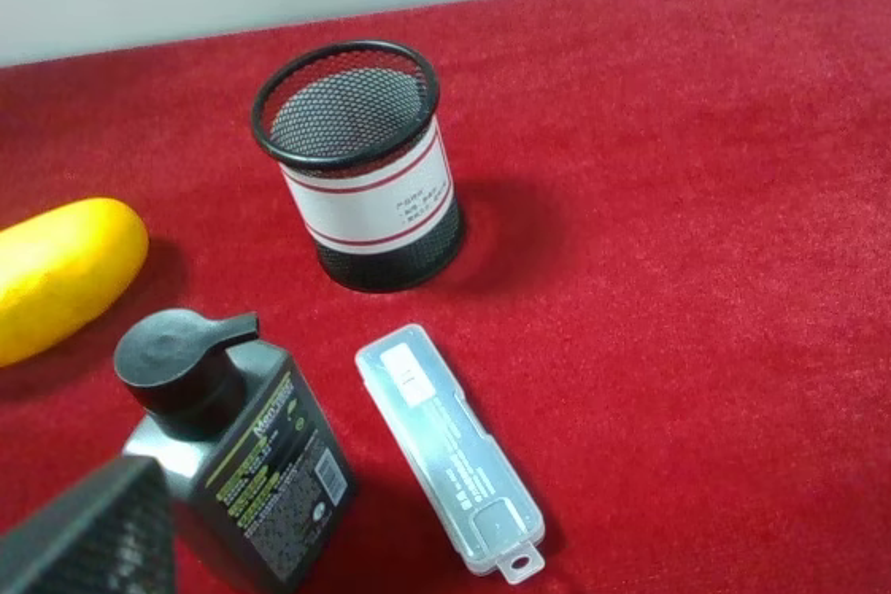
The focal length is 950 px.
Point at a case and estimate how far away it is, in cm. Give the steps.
Position in the image: (448, 447)
Edge pixels: (417, 479), (493, 436)
Span in the image = sqrt((493 - 417)^2 + (479 - 436)^2) = 87 px
Actual span ≈ 3.7 cm
Distance = focal length * actual span / span in the image = 950 * 3.7 / 87 = 40.4 cm
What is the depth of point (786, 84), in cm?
56.0
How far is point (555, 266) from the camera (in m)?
0.491
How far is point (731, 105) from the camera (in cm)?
55.6
